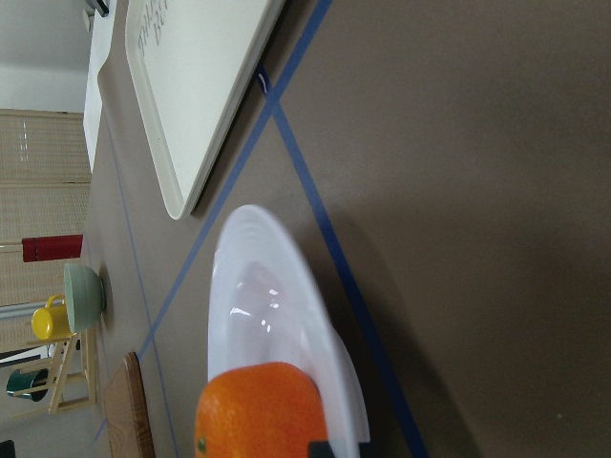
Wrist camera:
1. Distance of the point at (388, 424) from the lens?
200 mm
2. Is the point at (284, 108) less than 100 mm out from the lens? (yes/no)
no
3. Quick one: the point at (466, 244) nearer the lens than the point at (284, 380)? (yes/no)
yes
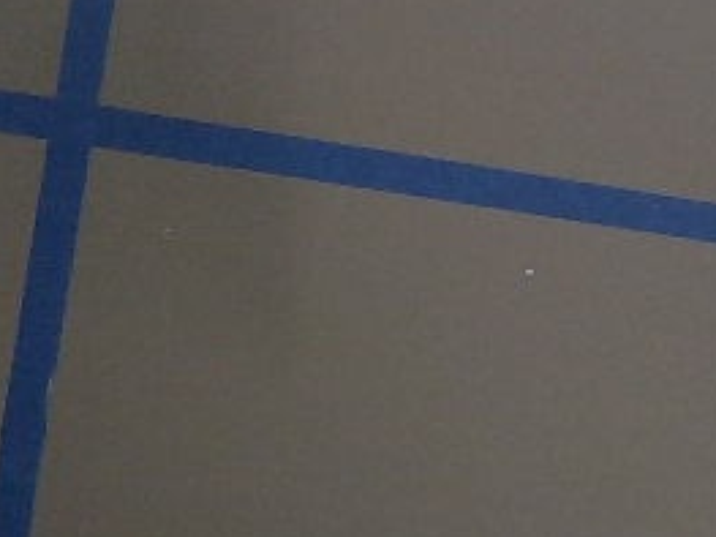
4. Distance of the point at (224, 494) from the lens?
302 mm
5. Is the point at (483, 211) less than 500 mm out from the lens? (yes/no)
yes
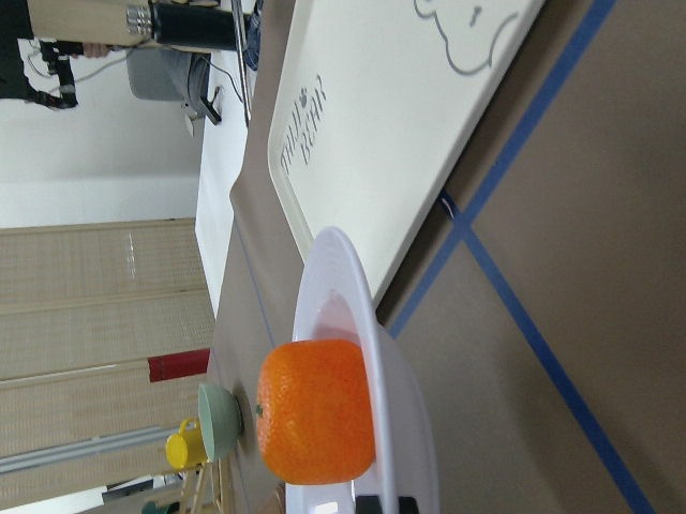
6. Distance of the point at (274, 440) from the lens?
188 mm
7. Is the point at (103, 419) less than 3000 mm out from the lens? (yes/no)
yes
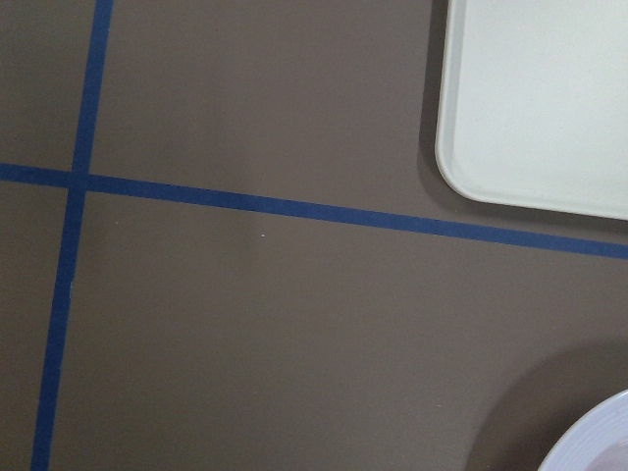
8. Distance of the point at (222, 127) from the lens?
283 mm
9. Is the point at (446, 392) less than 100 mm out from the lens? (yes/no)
no
